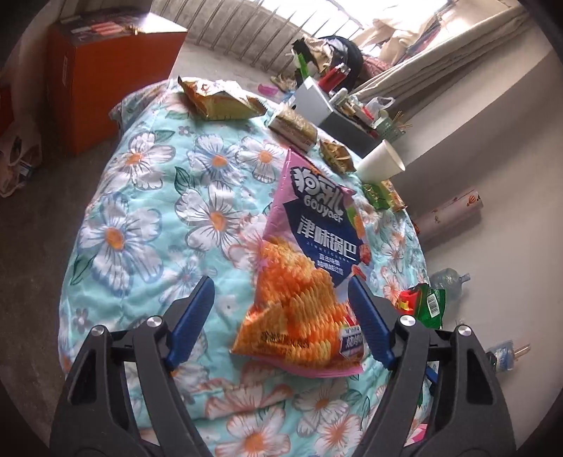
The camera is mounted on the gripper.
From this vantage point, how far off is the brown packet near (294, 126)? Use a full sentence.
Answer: In this image, the depth of the brown packet near (294, 126) is roughly 28.7cm.
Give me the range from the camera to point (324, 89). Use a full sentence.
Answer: Seen from the camera, point (324, 89) lies at a depth of 96.5cm.
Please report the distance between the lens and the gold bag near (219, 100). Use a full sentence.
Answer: The gold bag near (219, 100) has a depth from the camera of 21.9cm.
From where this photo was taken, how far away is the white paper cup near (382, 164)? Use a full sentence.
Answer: The white paper cup near (382, 164) sits 35.5cm from the camera.
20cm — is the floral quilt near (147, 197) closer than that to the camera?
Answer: Yes.
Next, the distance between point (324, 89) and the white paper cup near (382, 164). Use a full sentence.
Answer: The distance of point (324, 89) from the white paper cup near (382, 164) is about 85.3cm.
